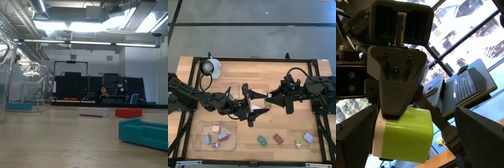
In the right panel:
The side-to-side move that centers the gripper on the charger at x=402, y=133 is 0.9 cm left.
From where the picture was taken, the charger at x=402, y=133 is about 9.6 cm away.
